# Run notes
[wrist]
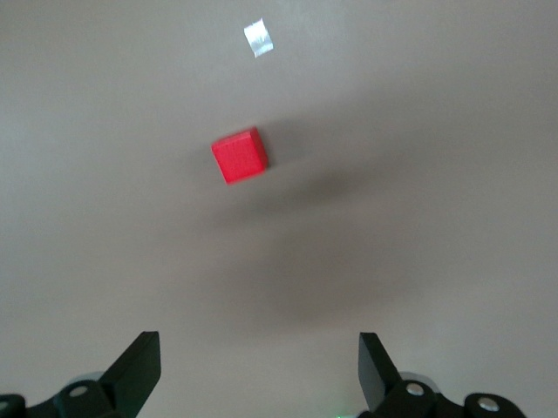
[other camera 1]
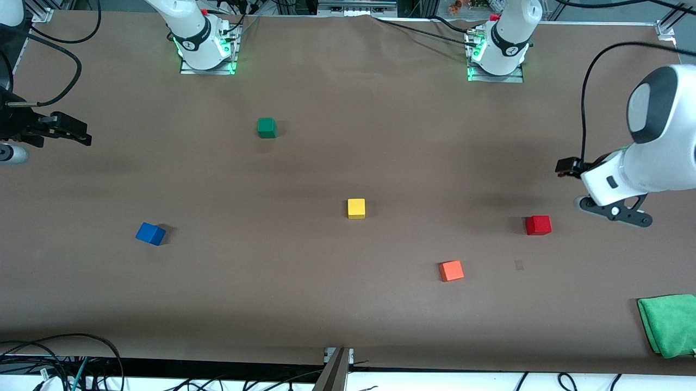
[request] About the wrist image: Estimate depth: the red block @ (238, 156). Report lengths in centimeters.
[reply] 38.1 centimeters
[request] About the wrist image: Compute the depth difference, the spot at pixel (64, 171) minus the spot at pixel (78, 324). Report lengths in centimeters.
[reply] -10.0 centimeters
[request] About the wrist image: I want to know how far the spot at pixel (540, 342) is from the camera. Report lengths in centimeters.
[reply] 52.7 centimeters
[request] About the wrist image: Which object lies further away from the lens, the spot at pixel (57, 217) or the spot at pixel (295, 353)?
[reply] The spot at pixel (295, 353)
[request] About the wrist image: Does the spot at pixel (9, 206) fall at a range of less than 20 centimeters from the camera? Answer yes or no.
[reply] No
